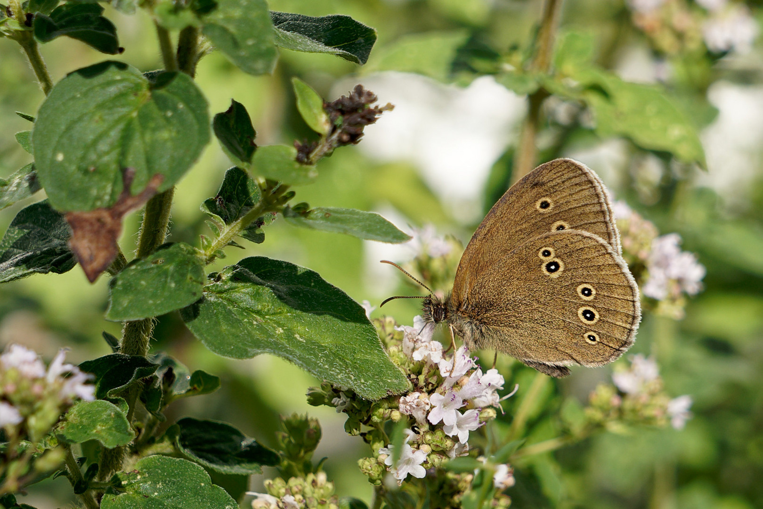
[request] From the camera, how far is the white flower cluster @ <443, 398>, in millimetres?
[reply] About 101 mm from the camera.
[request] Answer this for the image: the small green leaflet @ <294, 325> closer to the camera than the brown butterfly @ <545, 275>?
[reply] Yes.
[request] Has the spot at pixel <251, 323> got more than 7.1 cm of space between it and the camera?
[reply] Yes.
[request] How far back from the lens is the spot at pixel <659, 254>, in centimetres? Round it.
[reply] Roughly 14 cm.
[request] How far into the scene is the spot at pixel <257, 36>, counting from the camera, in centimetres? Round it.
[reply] The spot at pixel <257, 36> sits about 8 cm away.
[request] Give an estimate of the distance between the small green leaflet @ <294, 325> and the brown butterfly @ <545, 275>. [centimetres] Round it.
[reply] Estimated: 5 cm.
